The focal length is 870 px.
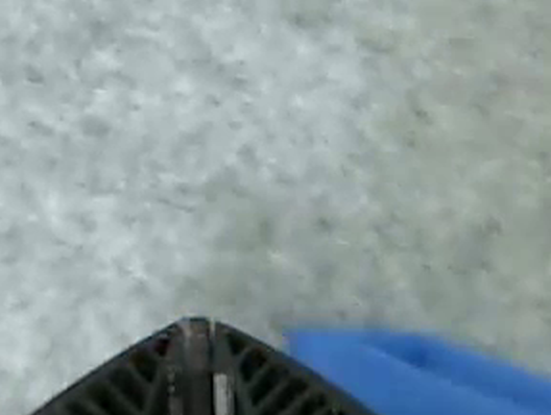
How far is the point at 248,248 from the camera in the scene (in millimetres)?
138

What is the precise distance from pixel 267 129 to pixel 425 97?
2.7cm

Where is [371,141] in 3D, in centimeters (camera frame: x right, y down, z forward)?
(1.5, -1.1, 14.1)

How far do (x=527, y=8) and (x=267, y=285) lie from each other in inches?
2.44

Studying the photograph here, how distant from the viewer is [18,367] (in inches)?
5.22

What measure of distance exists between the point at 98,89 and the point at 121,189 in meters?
0.015

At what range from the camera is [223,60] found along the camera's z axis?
0.133 meters

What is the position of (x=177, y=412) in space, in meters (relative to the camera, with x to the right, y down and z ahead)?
(-0.013, 0.027, 0.115)

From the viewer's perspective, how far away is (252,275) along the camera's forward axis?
5.46 inches

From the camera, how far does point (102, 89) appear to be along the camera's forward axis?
0.129 meters

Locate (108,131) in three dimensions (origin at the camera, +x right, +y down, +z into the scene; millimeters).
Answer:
(-25, -11, 130)

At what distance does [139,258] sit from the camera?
134mm

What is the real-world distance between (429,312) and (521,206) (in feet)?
0.078

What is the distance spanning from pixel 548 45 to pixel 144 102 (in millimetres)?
67

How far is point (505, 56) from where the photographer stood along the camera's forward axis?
0.145 m

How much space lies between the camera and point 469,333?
0.150 m

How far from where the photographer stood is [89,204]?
131 millimetres
